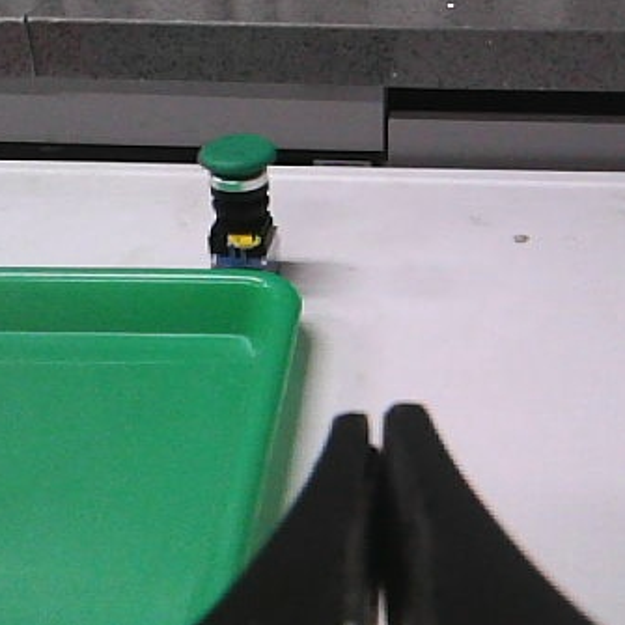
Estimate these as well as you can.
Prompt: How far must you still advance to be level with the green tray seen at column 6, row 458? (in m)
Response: Approx. 0.218 m.

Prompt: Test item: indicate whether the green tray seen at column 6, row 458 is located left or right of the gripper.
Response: Left.

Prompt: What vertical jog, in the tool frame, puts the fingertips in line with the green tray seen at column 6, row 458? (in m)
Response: 0.145 m down.

